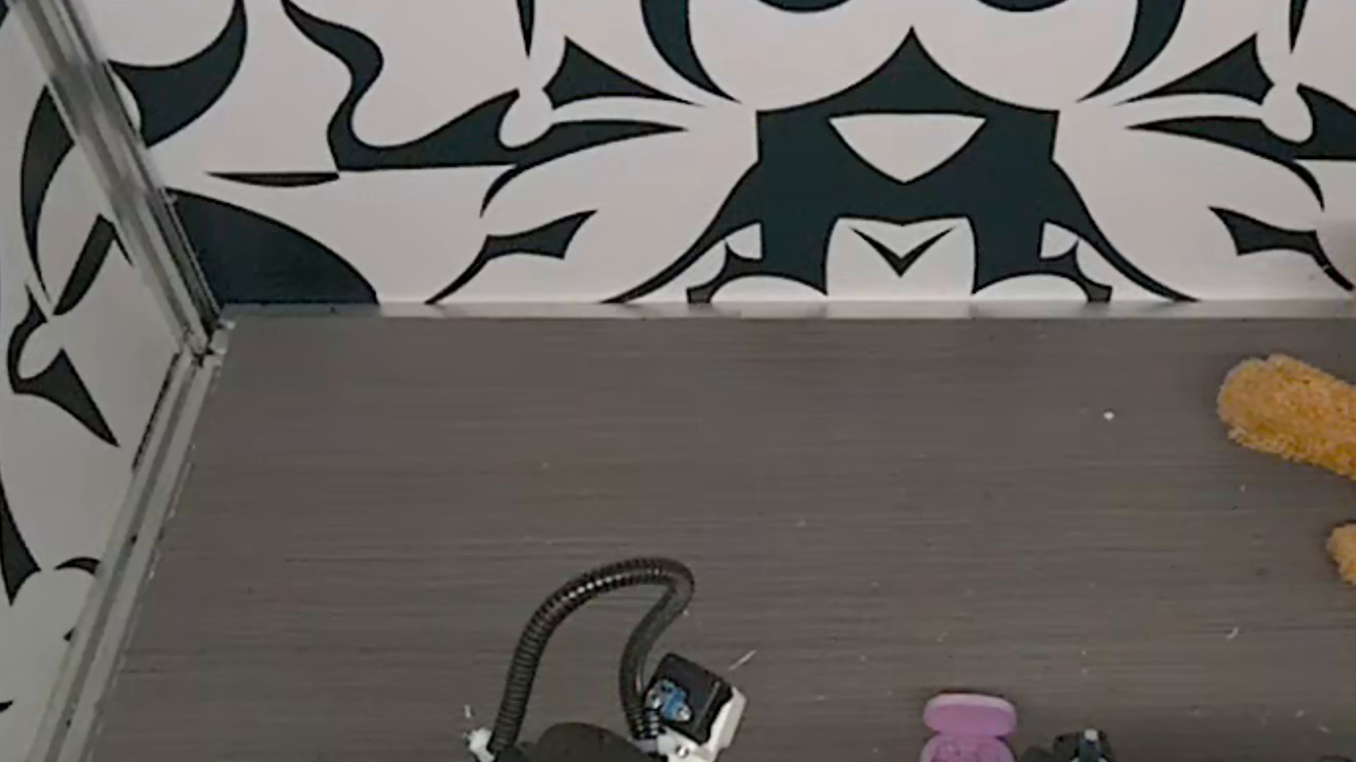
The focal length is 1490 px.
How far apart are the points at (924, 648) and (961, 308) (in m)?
0.367
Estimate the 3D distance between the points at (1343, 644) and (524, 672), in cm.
68.3
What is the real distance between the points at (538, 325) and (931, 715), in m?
0.504
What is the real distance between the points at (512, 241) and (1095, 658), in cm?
58.5
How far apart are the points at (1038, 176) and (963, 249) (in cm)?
9.2
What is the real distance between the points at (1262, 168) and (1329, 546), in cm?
32.0
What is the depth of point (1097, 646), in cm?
104.3
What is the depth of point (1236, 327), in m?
1.253
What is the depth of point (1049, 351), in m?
1.240
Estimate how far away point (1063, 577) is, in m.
1.084
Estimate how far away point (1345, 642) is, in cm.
104.9
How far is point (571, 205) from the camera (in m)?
1.204
